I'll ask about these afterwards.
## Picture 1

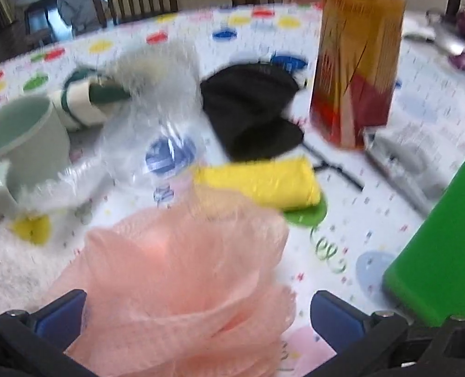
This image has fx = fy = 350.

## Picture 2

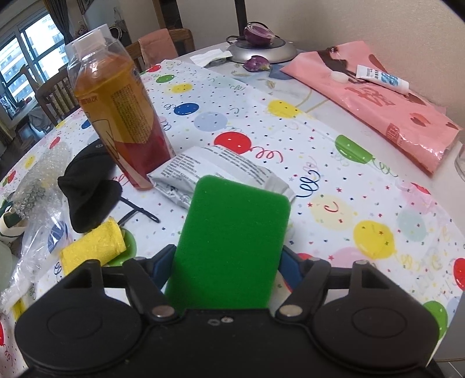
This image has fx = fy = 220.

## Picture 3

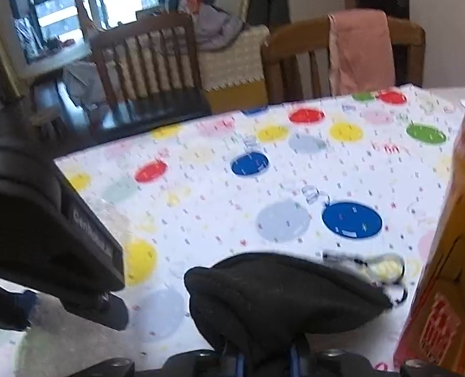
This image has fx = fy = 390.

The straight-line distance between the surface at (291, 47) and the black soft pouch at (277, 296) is 81 cm.
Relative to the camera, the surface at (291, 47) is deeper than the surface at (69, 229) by 73 cm.
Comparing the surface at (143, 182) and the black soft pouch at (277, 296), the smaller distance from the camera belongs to the black soft pouch at (277, 296).
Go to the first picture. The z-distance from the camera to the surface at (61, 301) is 11 cm.
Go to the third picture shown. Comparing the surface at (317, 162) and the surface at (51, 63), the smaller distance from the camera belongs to the surface at (317, 162).
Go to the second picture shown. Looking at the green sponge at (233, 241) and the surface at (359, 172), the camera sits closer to the green sponge at (233, 241).
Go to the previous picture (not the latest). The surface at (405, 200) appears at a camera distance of 18 cm.
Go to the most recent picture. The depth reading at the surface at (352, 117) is 44 cm.
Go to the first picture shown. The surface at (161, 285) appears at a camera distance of 13 cm.
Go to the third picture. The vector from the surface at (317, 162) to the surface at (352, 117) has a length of 11 cm.
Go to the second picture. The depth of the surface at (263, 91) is 33 cm.
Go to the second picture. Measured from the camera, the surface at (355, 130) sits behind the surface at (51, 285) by 7 cm.
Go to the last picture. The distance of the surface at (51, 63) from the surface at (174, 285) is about 332 cm.
